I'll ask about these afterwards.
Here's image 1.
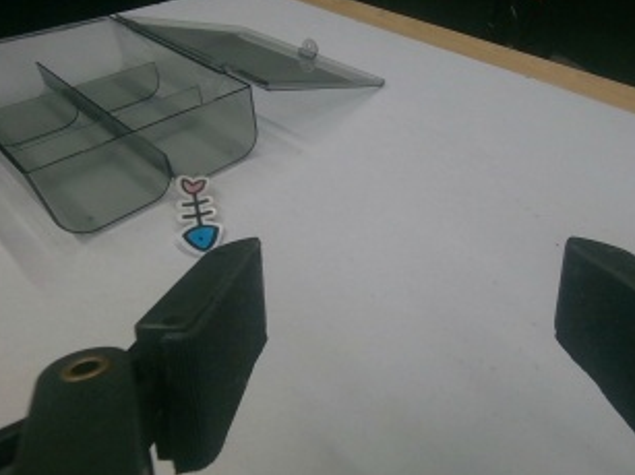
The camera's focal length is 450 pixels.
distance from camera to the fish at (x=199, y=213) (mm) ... 252
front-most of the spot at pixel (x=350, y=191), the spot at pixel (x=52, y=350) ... spot at pixel (x=52, y=350)
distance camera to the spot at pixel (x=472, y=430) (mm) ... 158
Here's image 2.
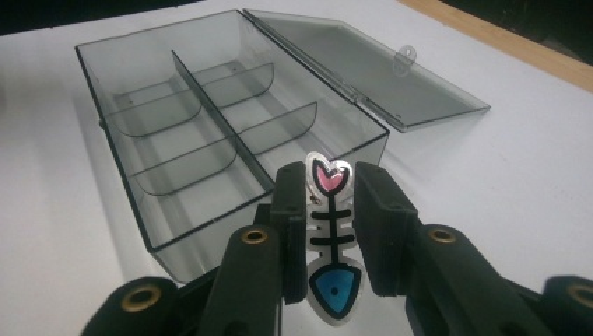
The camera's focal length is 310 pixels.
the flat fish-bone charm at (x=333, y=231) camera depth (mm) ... 91
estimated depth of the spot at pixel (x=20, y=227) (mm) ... 168
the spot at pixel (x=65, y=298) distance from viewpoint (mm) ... 143
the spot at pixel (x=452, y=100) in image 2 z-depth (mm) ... 254
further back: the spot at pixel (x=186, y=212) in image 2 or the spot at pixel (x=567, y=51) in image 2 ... spot at pixel (x=567, y=51) in image 2
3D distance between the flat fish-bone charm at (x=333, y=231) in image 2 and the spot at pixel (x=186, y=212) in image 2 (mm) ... 114
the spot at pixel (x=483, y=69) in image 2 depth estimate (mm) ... 292
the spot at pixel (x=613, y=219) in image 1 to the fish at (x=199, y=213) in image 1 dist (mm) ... 229
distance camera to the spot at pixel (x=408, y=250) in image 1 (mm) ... 226
